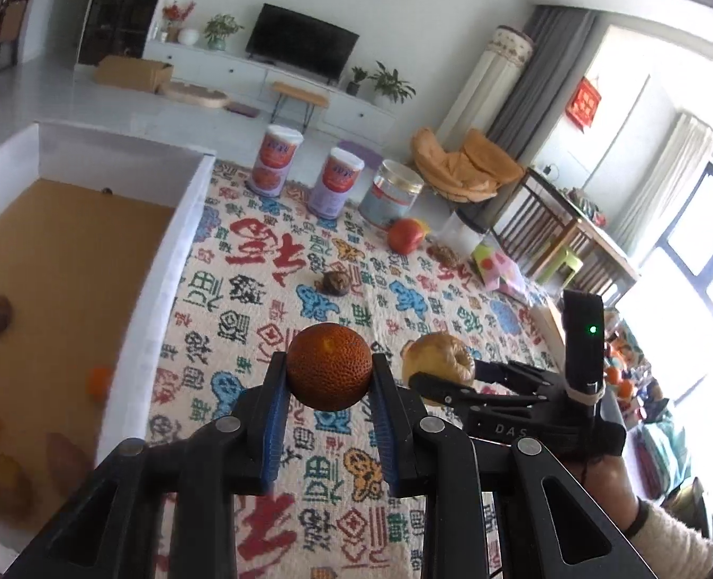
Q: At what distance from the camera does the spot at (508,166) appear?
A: Approx. 86.3 in
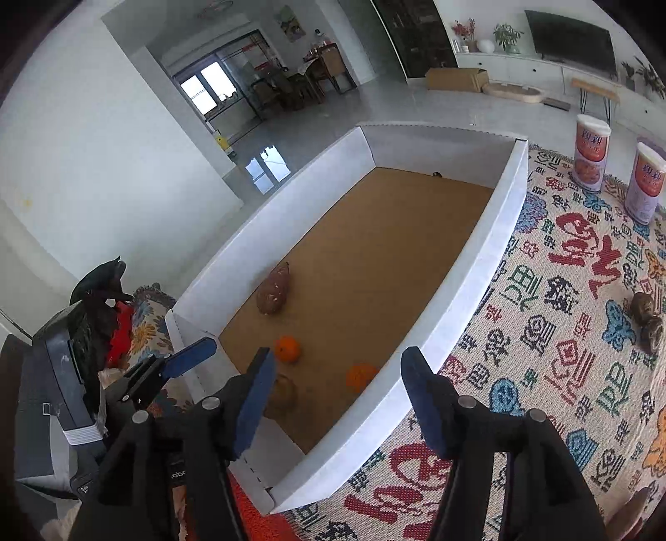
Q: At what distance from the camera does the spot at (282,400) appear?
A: Approx. 9.8 in
